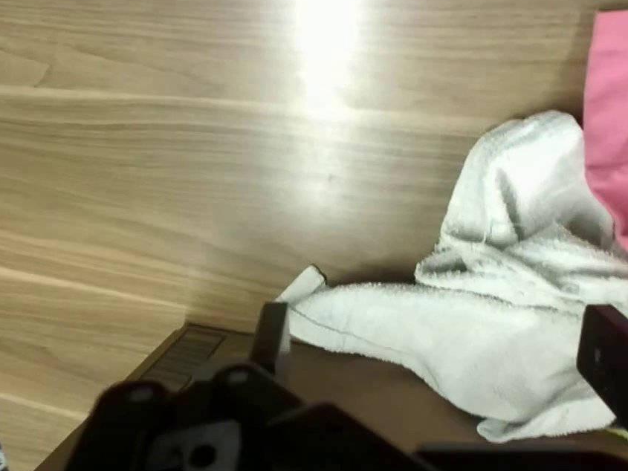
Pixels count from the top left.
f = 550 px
the white cloth located at (494,341) vs pixel (92,241), which is further away
That would be pixel (92,241).

Which of pixel (467,455) or pixel (596,172) is the shorter distance from the camera?
That would be pixel (467,455).

Estimate the true distance between the white cloth located at (494,341) and pixel (184,325).
It's about 26.9 centimetres.

Does pixel (152,157) or pixel (315,423) sit farther from the camera?
Pixel (152,157) is farther.

